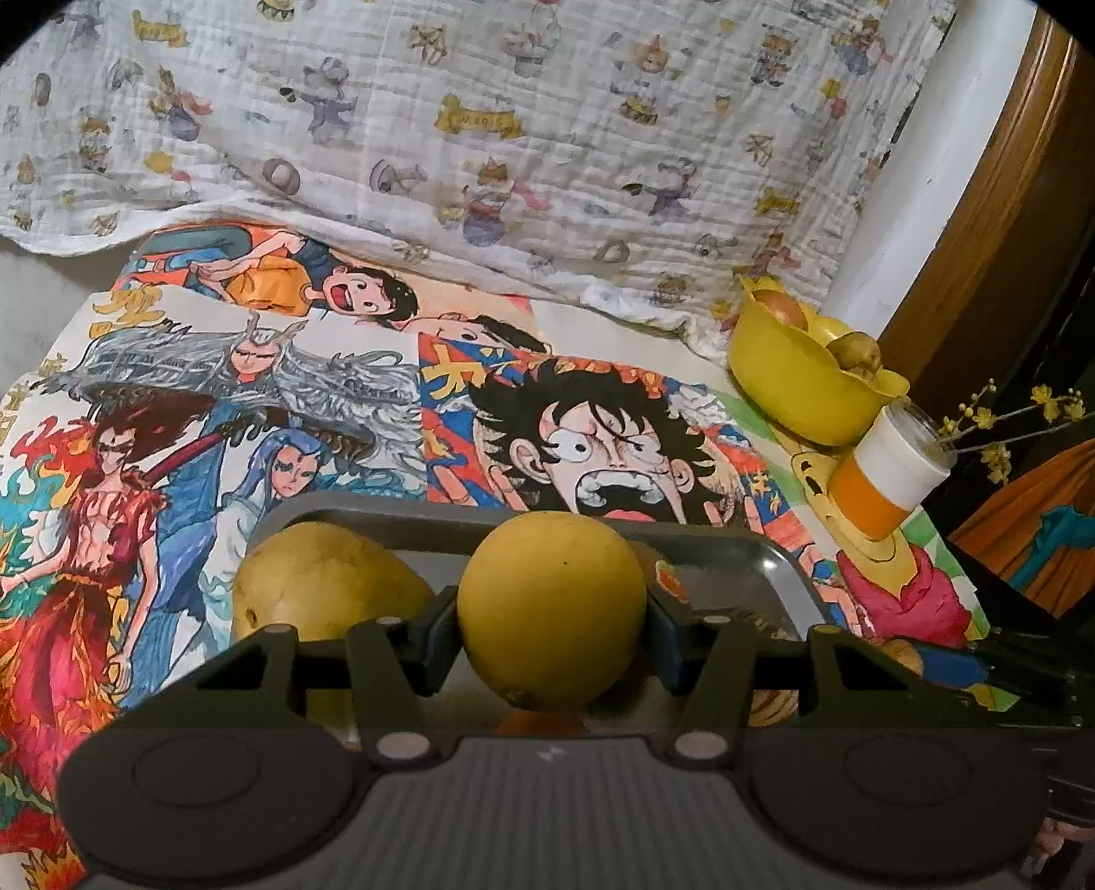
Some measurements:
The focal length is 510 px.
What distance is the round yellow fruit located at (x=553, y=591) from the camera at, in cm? approx. 12.2 centimeters
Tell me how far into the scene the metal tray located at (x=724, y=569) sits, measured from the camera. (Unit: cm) approx. 28.4 centimeters
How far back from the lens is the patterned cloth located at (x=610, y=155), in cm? approx. 37.6 centimeters
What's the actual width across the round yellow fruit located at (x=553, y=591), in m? approx. 0.049 meters
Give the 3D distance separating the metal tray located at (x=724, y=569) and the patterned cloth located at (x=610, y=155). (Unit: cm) approx. 35.0 centimeters
